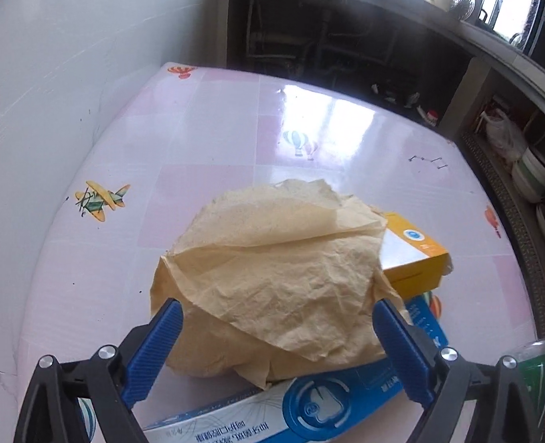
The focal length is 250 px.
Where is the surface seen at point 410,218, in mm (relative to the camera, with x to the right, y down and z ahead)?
(146, -5, 234)

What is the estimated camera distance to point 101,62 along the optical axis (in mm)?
244

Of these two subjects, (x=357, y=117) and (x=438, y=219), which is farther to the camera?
(x=357, y=117)

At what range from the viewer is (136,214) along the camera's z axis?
7.95 inches

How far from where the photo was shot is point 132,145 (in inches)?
10.06

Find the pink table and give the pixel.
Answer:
(234, 135)

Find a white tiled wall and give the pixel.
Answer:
(34, 86)

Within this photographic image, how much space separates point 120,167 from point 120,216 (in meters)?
0.071

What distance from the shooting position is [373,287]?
0.119 meters

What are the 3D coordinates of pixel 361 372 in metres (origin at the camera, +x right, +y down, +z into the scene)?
(0.051, 0.086, 0.116)

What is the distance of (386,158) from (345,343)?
0.835 ft

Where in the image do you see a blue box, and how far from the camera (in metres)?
(274, 419), 0.099 metres

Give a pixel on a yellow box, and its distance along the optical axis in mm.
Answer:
[414, 263], 134 mm

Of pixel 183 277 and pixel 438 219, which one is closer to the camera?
pixel 183 277

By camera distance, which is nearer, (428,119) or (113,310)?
(113,310)

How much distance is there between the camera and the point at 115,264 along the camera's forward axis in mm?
173

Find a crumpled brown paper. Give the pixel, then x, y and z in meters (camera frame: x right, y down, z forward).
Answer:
[274,270], at (0.001, 0.024, 0.119)

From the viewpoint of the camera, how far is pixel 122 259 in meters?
0.176

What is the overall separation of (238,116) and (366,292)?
0.268 metres

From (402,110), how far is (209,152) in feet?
3.198

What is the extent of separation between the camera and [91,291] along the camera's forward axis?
0.156 meters

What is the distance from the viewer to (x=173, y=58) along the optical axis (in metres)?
0.487
